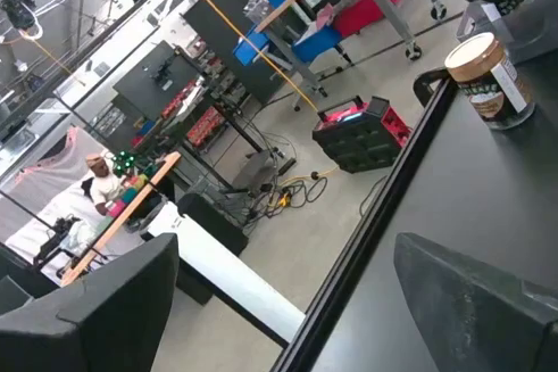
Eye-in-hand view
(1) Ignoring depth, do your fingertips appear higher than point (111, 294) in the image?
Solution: Yes.
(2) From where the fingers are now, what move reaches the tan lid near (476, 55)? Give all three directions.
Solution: The TCP reaches the tan lid near (476, 55) after a tool-frame translation of 0.243m right, 0.050m up and 0.347m forward.
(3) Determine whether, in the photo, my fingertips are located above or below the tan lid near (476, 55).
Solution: In the photo, the fingertips are below the tan lid near (476, 55).
